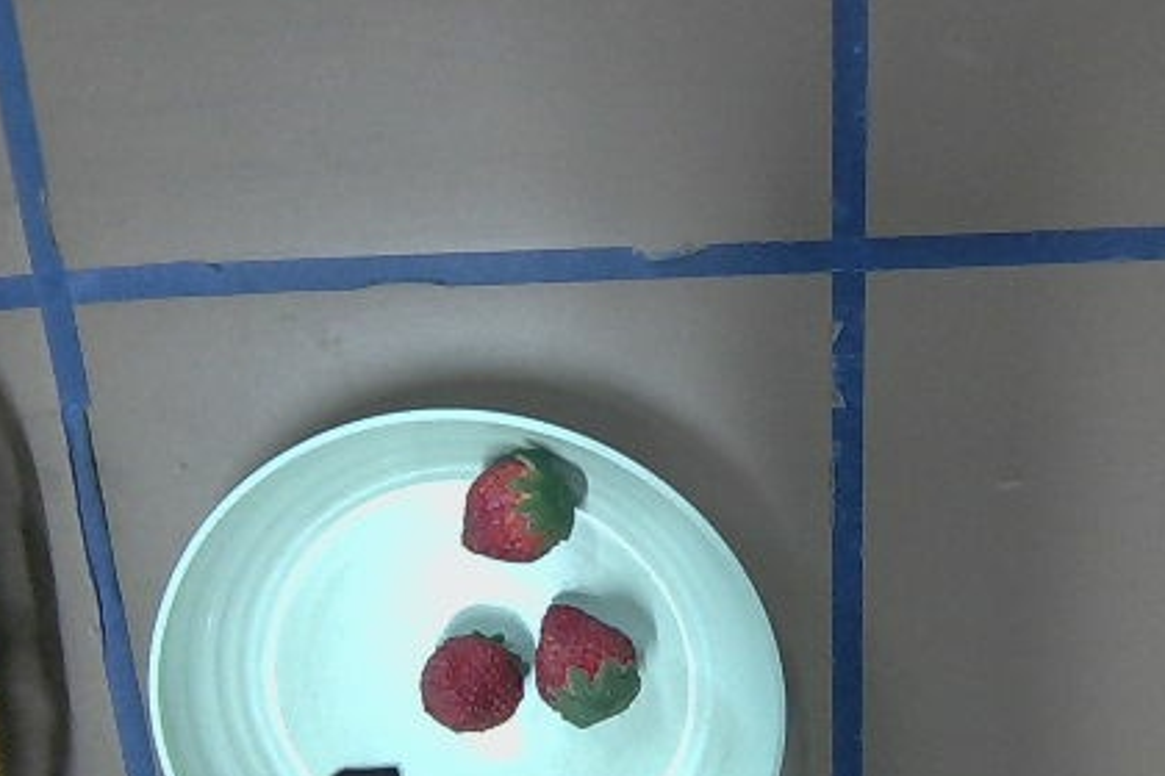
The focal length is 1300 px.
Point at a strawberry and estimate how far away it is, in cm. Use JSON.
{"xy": [586, 663], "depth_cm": 38.6}
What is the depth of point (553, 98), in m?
0.37
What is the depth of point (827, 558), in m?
0.41
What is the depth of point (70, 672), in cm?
42.7
